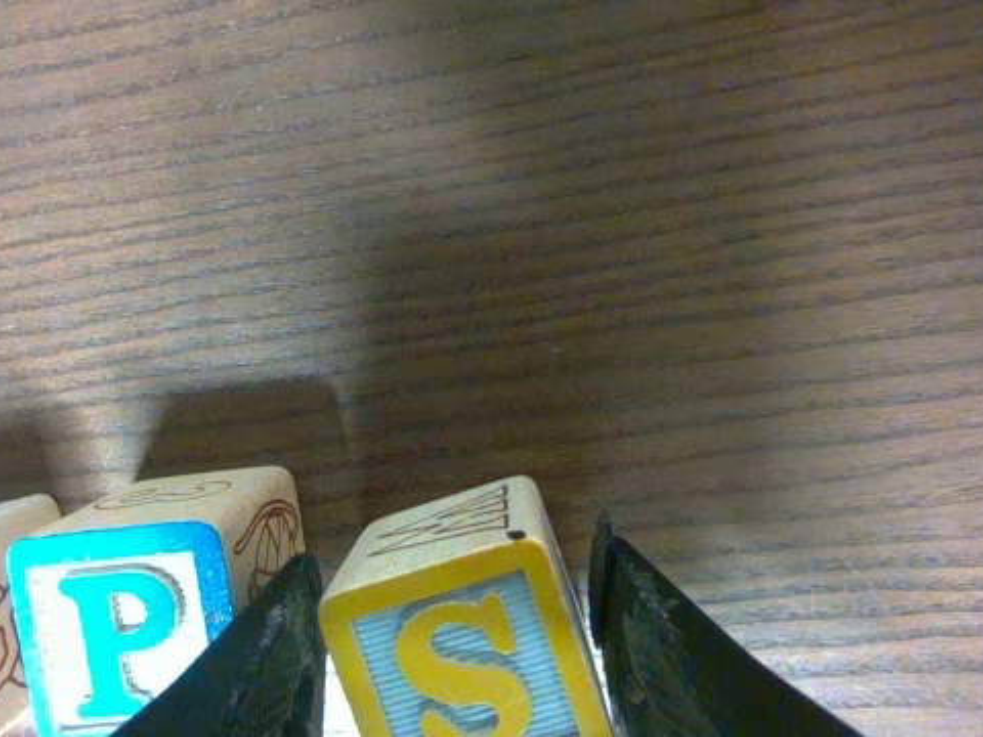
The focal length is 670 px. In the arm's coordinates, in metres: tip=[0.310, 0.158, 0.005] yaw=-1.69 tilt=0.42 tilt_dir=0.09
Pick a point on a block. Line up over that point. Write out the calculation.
Block: pixel (447, 611)
Where the gripper would land: (443, 608)
Error right in the picture: about 0.002 m
Error up in the picture: about 0.005 m
Picture right, in the arm's axes = (cos(yaw), sin(yaw)) = (cos(-1.69), sin(-1.69)) = (-0.119, -0.993)
Picture up, in the arm's axes = (-sin(yaw), cos(yaw)) = (0.993, -0.119)
Move = error right * picture right + error up * picture up = 0.002 * (-0.119, -0.993) + 0.005 * (0.993, -0.119) = (0.005, -0.003) m
Target = tip + move = (0.310, 0.158) + (0.005, -0.003) = (0.315, 0.155) m
Distance to move = sqrt(0.005^2 + (-0.003)^2) = 0.006 m
Already lined up (within 0.02 m)? 0.006 < 0.02, so yes
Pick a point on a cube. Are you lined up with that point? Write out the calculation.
Cube: pixel (134, 576)
Where the gripper would land: (443, 608)
Error right in the picture: about -0.037 m
Error up in the picture: about 0.009 m
Picture right, in the arm's axes = (cos(yaw), sin(yaw)) = (cos(-1.69), sin(-1.69)) = (-0.119, -0.993)
Picture up, in the arm's axes = (-sin(yaw), cos(yaw)) = (0.993, -0.119)
Move = error right * picture right + error up * picture up = -0.037 * (-0.119, -0.993) + 0.009 * (0.993, -0.119) = (0.013, 0.036) m
Target = tip + move = (0.310, 0.158) + (0.013, 0.036) = (0.323, 0.194) m
Distance to move = sqrt(0.013^2 + 0.036^2) = 0.038 m
Lined up (within 0.02 m)? 0.038 >= 0.02, so no
